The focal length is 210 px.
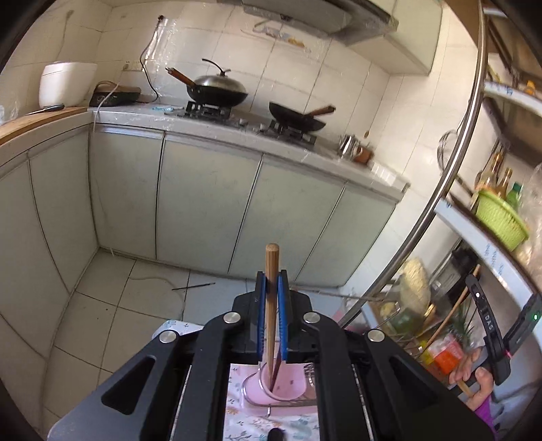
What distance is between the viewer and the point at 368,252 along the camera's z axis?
3.815 feet

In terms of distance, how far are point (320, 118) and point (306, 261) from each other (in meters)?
0.915

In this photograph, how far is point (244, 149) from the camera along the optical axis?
74.4cm

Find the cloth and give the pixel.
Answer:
(243,420)

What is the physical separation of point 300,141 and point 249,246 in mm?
560

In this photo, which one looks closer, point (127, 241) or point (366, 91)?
point (127, 241)

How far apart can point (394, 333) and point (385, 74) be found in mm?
1590

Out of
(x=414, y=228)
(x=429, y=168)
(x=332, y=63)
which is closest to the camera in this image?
(x=414, y=228)

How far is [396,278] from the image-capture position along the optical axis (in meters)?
0.549

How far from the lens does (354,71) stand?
1048 millimetres

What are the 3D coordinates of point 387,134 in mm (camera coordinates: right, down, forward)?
(750, -577, 1114)

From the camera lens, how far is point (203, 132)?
67.4 cm

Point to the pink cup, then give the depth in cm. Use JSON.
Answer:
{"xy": [286, 385], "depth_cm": 20.2}

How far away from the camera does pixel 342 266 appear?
1196 mm

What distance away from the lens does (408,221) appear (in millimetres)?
912

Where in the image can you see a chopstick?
(271,305)

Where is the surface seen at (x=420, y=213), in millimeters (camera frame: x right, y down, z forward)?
(732, -50, 839)

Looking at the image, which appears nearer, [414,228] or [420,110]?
[414,228]

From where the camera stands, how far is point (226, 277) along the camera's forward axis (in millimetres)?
1142

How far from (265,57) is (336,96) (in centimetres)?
52.4
